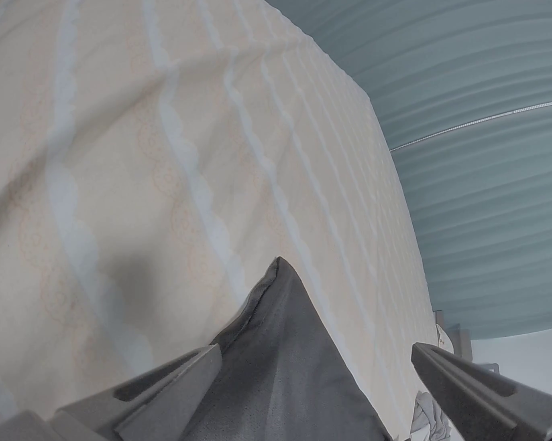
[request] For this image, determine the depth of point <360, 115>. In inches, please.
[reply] Roughly 24 in
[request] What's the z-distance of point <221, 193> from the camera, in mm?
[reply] Roughly 150 mm
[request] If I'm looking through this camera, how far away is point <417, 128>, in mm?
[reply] Roughly 1038 mm
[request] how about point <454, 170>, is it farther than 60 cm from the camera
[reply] Yes
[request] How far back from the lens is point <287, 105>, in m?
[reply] Roughly 0.26 m
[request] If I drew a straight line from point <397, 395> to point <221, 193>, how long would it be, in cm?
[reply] Roughly 48 cm
